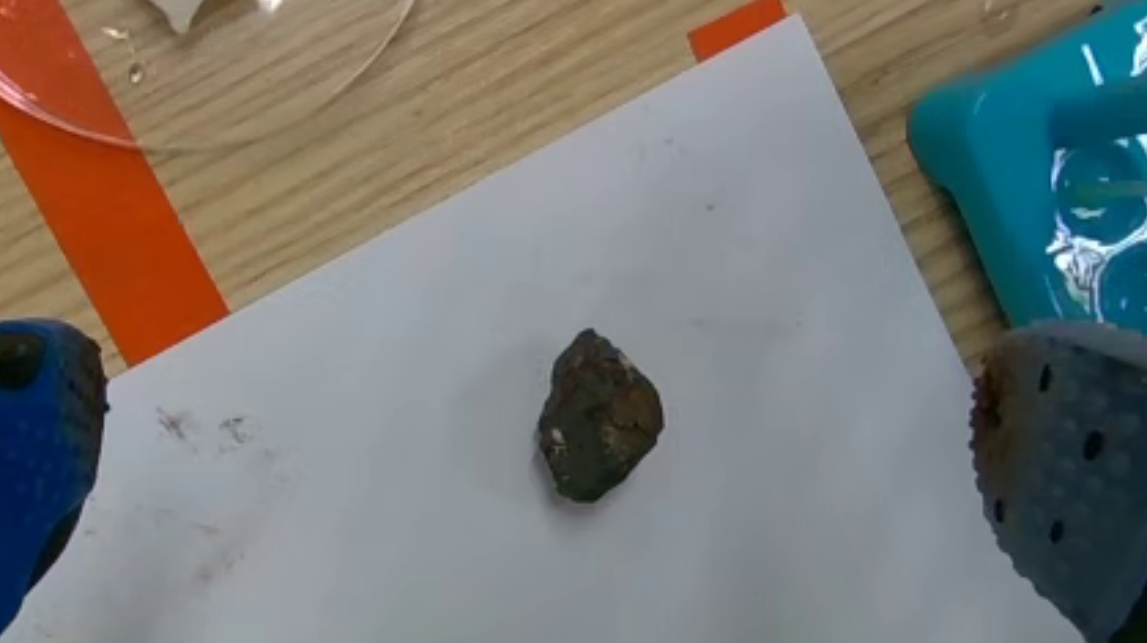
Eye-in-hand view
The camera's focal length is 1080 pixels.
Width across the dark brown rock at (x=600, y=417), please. Somewhere near 2.3 cm.
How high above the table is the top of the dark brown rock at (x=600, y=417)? Its top is 2.0 cm up.
